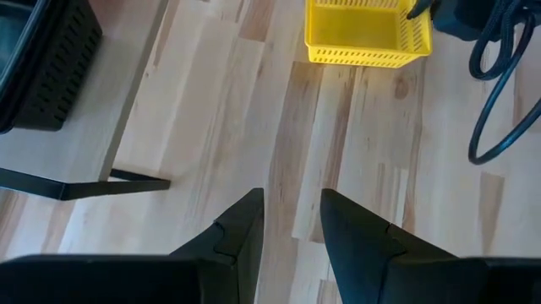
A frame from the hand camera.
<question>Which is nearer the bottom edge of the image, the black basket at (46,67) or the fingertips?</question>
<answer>The fingertips</answer>
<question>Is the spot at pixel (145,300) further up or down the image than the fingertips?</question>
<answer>Down</answer>
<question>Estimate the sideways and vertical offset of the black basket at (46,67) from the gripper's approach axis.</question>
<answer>14.5 cm to the left and 4.9 cm up</answer>
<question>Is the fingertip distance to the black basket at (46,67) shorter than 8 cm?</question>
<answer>Nope</answer>
